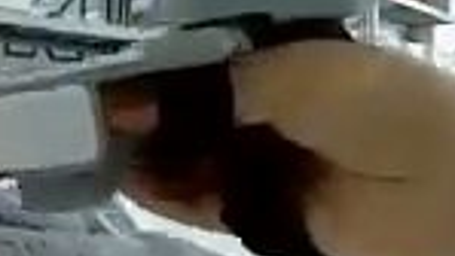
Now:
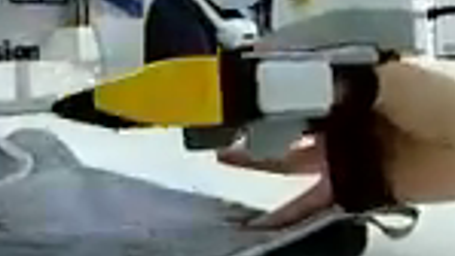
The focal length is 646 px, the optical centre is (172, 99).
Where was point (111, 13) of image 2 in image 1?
hidden
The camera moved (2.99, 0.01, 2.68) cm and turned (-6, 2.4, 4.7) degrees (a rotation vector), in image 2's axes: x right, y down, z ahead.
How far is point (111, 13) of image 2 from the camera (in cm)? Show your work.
In image 1: hidden, so can't triangulate
Depth by eye ≈ 385.9 cm
